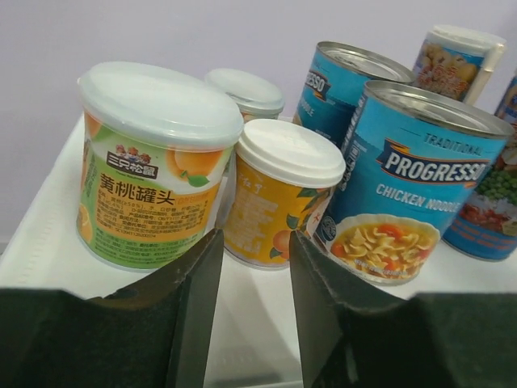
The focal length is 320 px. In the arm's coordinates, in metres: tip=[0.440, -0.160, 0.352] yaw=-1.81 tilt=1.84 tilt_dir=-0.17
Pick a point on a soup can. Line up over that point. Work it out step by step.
Soup can: at (412, 182)
Spot straight below the gripper: (235, 288)
Gap right in the picture ≈ 0.081 m
Gap up in the picture ≈ 0.031 m
Picture right, in the arm's axes = (cos(yaw), sin(yaw)) = (cos(-1.81), sin(-1.81)) = (-0.237, -0.972)
Picture up, in the arm's axes = (-sin(yaw), cos(yaw)) = (0.972, -0.237)
Move = gap right × picture right + gap up × picture up = 0.081 × (-0.237, -0.972) + 0.031 × (0.972, -0.237) = (0.011, -0.086) m
Target = tip + move = (0.440, -0.160) + (0.011, -0.086) = (0.451, -0.246) m
Length of the move = √(0.011² + (-0.086)²) = 0.087 m
Lined up already (within 0.02 m)? 0.087 ≥ 0.02, so no
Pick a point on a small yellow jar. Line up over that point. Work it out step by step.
Small yellow jar: at (279, 194)
Spot straight below the gripper: (235, 288)
Gap right in the picture ≈ 0.011 m
Gap up in the picture ≈ 0.025 m
Picture right, in the arm's axes = (cos(yaw), sin(yaw)) = (cos(-1.81), sin(-1.81)) = (-0.237, -0.972)
Picture up, in the arm's axes = (-sin(yaw), cos(yaw)) = (0.972, -0.237)
Move = gap right × picture right + gap up × picture up = 0.011 × (-0.237, -0.972) + 0.025 × (0.972, -0.237) = (0.022, -0.017) m
Target = tip + move = (0.440, -0.160) + (0.022, -0.017) = (0.462, -0.177) m
Length of the move = √(0.022² + (-0.017)²) = 0.028 m
Lined up already (within 0.02 m)? 0.028 ≥ 0.02, so no
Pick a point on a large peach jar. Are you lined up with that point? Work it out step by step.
Large peach jar: at (149, 170)
Spot straight below the gripper: (235, 288)
Gap right in the picture ≈ -0.051 m
Gap up in the picture ≈ 0.008 m
Picture right, in the arm's axes = (cos(yaw), sin(yaw)) = (cos(-1.81), sin(-1.81)) = (-0.237, -0.972)
Picture up, in the arm's axes = (-sin(yaw), cos(yaw)) = (0.972, -0.237)
Move = gap right × picture right + gap up × picture up = -0.051 × (-0.237, -0.972) + 0.008 × (0.972, -0.237) = (0.020, 0.048) m
Target = tip + move = (0.440, -0.160) + (0.020, 0.048) = (0.460, -0.112) m
Length of the move = √(0.020² + 0.048²) = 0.052 m
Lined up (within 0.02 m)? 0.052 ≥ 0.02, so no
